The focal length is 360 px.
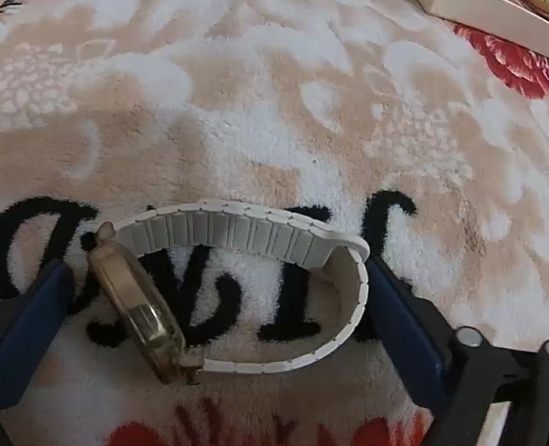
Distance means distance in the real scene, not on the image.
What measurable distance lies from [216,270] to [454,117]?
5.71 inches

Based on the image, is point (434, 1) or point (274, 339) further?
point (434, 1)

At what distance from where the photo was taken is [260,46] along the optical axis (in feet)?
0.53

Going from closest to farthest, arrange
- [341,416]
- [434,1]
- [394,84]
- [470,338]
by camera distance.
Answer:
1. [470,338]
2. [341,416]
3. [394,84]
4. [434,1]

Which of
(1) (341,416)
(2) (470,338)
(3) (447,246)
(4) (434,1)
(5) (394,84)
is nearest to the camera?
(2) (470,338)

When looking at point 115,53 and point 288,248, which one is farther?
point 115,53

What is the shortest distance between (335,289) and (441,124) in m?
0.11

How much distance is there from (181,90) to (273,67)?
4.5cm

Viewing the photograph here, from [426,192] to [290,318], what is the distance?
78mm

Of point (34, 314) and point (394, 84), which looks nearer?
point (34, 314)

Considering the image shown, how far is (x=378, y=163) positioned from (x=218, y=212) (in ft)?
0.24

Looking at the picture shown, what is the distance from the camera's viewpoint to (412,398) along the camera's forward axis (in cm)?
7.9

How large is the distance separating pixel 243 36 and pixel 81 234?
123 mm

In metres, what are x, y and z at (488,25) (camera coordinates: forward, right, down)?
(0.215, 0.177, -0.142)

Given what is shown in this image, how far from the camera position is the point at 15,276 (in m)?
0.10

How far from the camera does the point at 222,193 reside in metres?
0.12

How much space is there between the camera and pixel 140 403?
3.56 inches

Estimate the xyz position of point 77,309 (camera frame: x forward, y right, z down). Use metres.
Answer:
(0.098, -0.059, 0.029)

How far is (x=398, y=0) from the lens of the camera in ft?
0.71

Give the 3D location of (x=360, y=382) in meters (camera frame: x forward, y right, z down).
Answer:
(0.104, 0.028, 0.051)

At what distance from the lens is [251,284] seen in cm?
11.6

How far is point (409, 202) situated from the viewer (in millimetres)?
139

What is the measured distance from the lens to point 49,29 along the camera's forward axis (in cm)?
14.5
